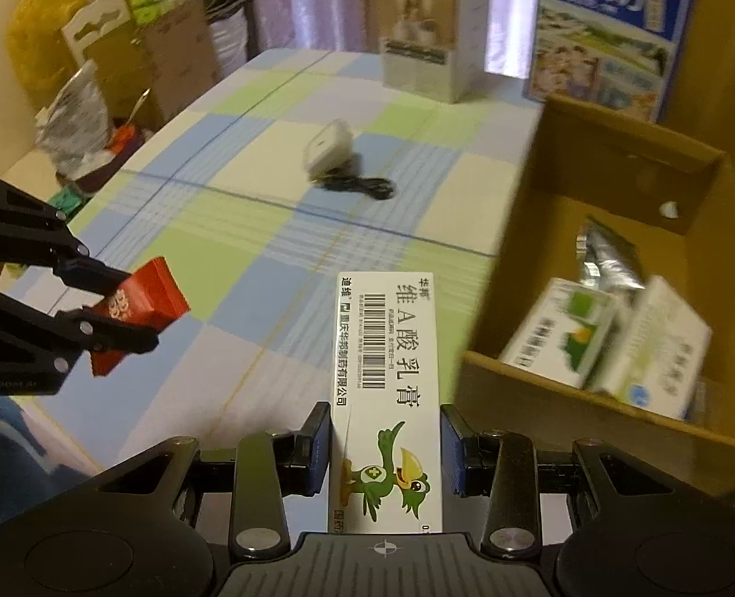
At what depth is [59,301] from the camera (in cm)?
42.7

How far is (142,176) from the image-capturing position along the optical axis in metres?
0.564

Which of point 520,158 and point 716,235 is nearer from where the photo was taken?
point 716,235

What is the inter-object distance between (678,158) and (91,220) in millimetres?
729

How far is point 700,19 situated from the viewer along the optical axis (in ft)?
1.381

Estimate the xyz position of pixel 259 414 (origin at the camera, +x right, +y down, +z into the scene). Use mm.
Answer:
(-87, 92, 334)

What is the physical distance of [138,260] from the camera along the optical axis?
457 millimetres

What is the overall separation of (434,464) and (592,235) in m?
0.330

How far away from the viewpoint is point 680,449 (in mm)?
182

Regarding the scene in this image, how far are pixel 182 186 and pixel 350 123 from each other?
9.88 inches

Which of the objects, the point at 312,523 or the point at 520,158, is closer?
the point at 312,523

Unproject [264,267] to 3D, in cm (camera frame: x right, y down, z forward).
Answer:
(-10.4, -3.1, 43.2)

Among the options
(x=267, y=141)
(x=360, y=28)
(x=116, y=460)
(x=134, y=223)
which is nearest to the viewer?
(x=116, y=460)

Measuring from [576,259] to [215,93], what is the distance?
0.662m

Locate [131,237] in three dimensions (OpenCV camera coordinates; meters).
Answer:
(-0.295, -0.078, 0.484)

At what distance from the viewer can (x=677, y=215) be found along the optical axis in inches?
15.73

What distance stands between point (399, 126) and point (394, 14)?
181mm

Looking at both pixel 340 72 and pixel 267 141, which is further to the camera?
pixel 340 72

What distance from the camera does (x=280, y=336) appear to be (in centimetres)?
38.0

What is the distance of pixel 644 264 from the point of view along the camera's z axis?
395 millimetres

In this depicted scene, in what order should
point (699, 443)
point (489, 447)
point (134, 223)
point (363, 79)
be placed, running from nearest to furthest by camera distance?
point (489, 447), point (699, 443), point (134, 223), point (363, 79)

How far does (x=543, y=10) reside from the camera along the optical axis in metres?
0.487

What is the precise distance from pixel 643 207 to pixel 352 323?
0.433 meters
